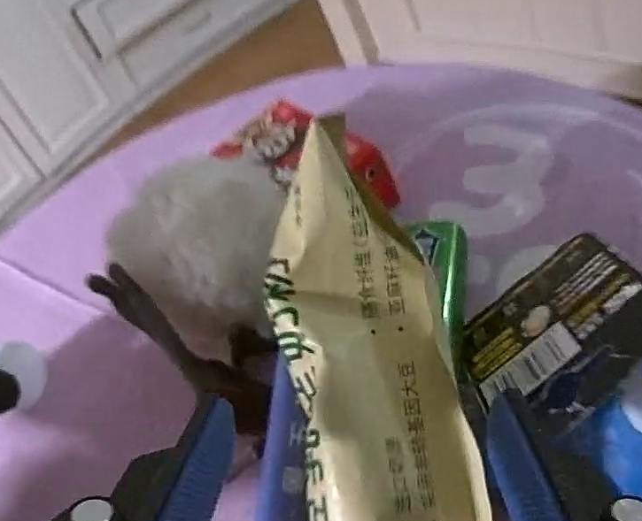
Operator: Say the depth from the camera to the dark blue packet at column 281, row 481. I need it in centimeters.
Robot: 14.0
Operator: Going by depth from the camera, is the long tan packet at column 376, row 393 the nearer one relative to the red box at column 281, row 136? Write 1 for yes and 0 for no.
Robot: 1
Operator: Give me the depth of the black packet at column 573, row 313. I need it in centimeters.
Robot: 14.3
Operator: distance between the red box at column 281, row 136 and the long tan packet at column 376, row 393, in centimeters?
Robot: 16.0
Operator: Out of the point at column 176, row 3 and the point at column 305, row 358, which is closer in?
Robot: point at column 305, row 358
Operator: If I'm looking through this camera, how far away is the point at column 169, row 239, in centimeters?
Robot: 16.0
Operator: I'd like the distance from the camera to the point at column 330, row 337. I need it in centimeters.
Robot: 12.9
